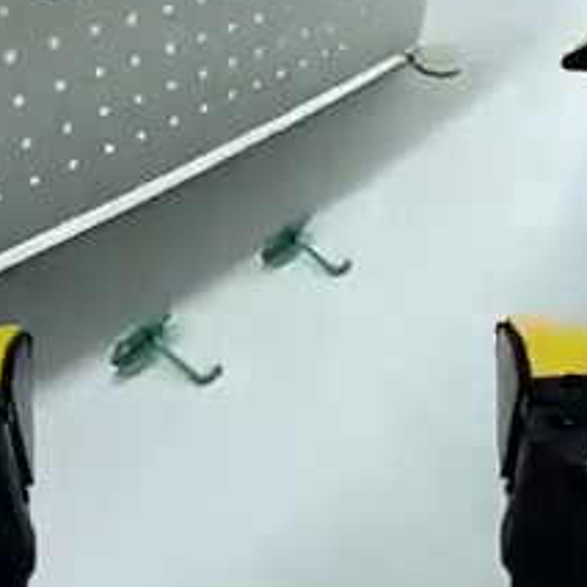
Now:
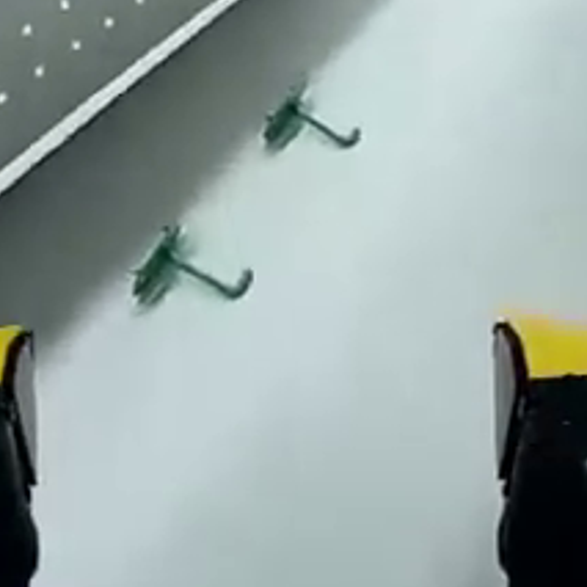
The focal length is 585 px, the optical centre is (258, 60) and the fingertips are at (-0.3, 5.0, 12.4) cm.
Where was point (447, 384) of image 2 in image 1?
[429, 480]
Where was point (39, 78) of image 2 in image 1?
[72, 171]
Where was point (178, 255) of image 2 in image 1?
[160, 340]
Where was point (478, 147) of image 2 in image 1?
[463, 289]
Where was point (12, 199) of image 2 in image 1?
[26, 270]
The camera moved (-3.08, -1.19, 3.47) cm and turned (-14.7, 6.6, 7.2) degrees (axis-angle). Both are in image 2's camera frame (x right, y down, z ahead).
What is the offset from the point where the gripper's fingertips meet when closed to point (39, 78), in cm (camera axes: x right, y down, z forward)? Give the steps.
In image 1: (72, 171)
Lens distortion: small
Corrected for the turn = (72, 171) rotated by (14.7, -6.6, -7.2) degrees = (6, 48)
Disparity in x = 6 - 39 = -33 px
Pixels from centre = 6 - 258 = -252 px
Depth = (focal length × move right - pixels from centre × move ahead) / disparity = (585 × (-3.08) - (-252) × 3.47) / (-33) = (-1801.8 - (-874.44)) / (-33) = -927.36 / (-33) = 28.1 cm
Right of the camera ≈ -11.0 cm
Down from the camera ≈ 0.9 cm
Offset = (right, down, depth) - fingertips = (-11.0, 0.9, 28.1) - (-0.3, 5.0, 12.4) = (-10.7, -4.1, 15.7) cm
Between the fingers? no
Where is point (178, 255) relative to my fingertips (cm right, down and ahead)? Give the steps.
In image 1: (160, 340)
Lens distortion: too large to triangulate
Depth by eye ≈ 25.6 cm
Right of the camera ≈ -3.7 cm
Down from the camera ≈ 8.9 cm
Offset = (right, down, depth) - fingertips = (-3.7, 8.9, 25.6) - (-0.3, 5.0, 12.4) = (-3.4, 3.9, 13.2) cm
Between the fingers? no
